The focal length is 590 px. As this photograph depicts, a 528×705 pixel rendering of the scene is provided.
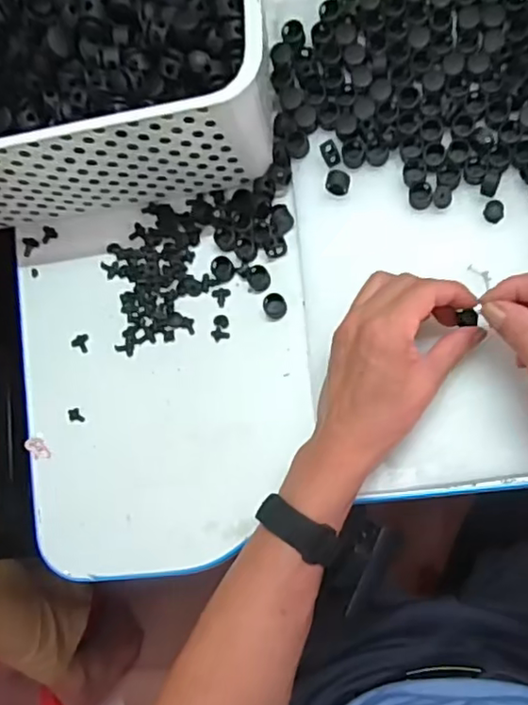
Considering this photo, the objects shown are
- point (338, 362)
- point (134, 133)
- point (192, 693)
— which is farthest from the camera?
point (134, 133)

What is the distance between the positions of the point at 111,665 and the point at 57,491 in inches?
25.70

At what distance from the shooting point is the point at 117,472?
1.589 feet

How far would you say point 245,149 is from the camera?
468 mm

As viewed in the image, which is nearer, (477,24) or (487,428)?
(487,428)

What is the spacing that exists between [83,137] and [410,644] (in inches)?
17.97

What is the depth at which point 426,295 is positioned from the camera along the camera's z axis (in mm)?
385

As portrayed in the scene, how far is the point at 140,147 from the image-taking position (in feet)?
1.488

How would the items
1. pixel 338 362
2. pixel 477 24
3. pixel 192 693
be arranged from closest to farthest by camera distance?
pixel 192 693
pixel 338 362
pixel 477 24

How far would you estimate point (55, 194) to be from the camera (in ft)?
1.666

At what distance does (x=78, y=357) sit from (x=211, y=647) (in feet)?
0.869

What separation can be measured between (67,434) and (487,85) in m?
0.407

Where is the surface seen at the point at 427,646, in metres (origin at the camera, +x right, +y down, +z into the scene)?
(0.146, 0.263, 0.473)

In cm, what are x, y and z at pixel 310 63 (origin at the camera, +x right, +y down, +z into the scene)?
(4.0, -19.9, 50.8)

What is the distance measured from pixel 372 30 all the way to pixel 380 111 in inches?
2.39

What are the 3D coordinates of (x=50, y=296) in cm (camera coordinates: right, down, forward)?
(-17.0, -3.4, 53.7)

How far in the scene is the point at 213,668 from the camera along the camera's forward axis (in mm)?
341

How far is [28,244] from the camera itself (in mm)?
552

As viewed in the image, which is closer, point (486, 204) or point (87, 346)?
point (486, 204)

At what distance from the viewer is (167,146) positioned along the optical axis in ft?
1.495

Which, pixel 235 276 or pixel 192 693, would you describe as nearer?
pixel 192 693

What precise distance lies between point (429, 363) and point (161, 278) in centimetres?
23.2

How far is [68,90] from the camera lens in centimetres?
45.6
